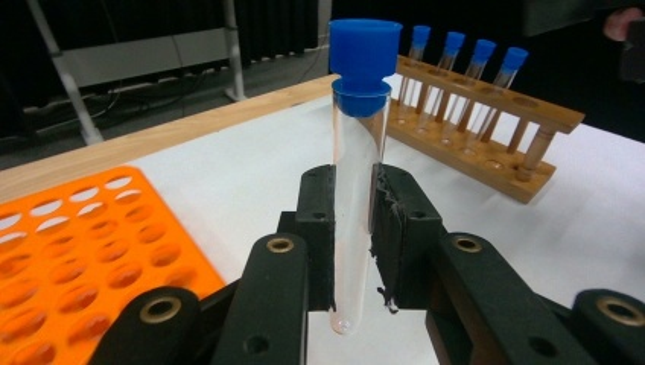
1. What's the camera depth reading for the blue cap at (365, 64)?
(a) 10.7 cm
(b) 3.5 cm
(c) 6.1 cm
c
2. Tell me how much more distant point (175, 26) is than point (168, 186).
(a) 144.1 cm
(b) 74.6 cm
a
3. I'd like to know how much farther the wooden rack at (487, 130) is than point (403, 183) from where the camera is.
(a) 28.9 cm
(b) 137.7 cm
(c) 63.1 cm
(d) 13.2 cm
a
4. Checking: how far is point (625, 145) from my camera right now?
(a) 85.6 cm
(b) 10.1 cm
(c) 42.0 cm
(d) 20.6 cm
c
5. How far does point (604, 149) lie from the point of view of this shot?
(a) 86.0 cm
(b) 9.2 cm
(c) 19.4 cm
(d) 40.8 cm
d
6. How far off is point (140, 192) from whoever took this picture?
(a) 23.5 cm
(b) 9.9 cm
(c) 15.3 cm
a
